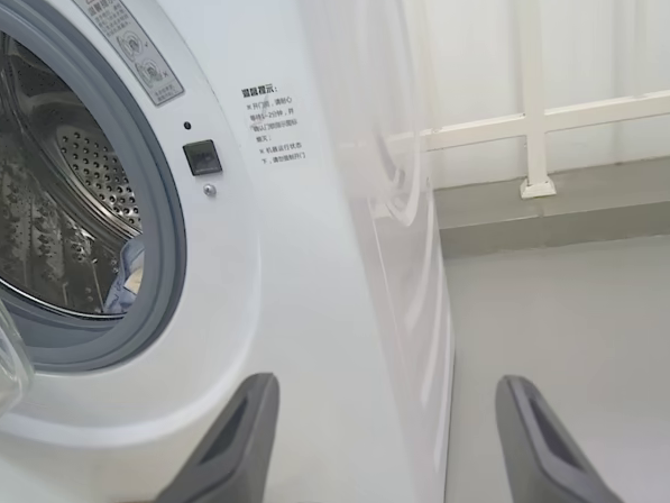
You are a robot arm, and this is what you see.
Query: Is the spot at (669, 252) more in the foreground than the spot at (482, 38)? Answer yes or no.
Result: yes
Query: Is the distance from the camera to the spot at (91, 402) smaller than the distance from the camera to the spot at (477, 24)? Answer yes or no.
Result: yes
Query: Can you measure the spot at (477, 24) to the spot at (462, 197)? Use a full sentence.
Result: The actual distance between the spot at (477, 24) and the spot at (462, 197) is close to 0.4 m.
Query: please estimate depth for the spot at (462, 197)
Use a full sentence.
Result: By my estimate, the spot at (462, 197) is 1.4 m from the camera.
Query: What depth would a depth sensor at the camera report for the spot at (566, 33)? Use a full sentence.
Result: The spot at (566, 33) has a depth from the camera of 1.3 m.
Query: Depth of the spot at (517, 221) from the viewer? Use a full sentence.
Result: By my estimate, the spot at (517, 221) is 1.2 m from the camera.
Query: Can you estimate how far the spot at (566, 33) is from the spot at (91, 402)? Use a full sentence.
Result: A straight line from the spot at (91, 402) to the spot at (566, 33) would be 1.2 m long.
Query: Give me the direct distance from the spot at (517, 221) to the spot at (669, 252). Use a full sentence.
Result: Measured point to point, the spot at (517, 221) and the spot at (669, 252) are 0.3 m apart.
